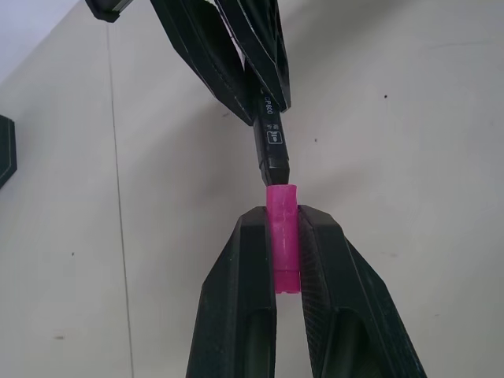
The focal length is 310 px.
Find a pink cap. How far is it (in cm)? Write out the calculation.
Pixel: (282, 201)
Endpoints: (281, 185), (284, 291)
Size in the image = √((284 − 281)² + (291 − 185)²) = 106 px
True size ≈ 3.1 cm
Distance from the camera = focal length × true size / size in the image = 310 × 3.1 / 106 = 9.1 cm
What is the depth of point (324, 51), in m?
0.196
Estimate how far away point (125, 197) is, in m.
0.267
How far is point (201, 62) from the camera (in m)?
0.100
